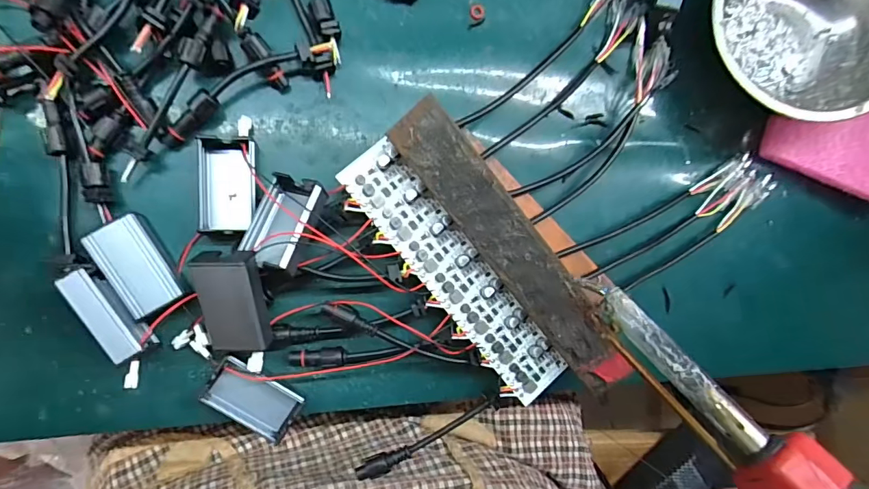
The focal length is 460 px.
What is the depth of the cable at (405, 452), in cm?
26.8
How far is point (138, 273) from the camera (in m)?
0.236
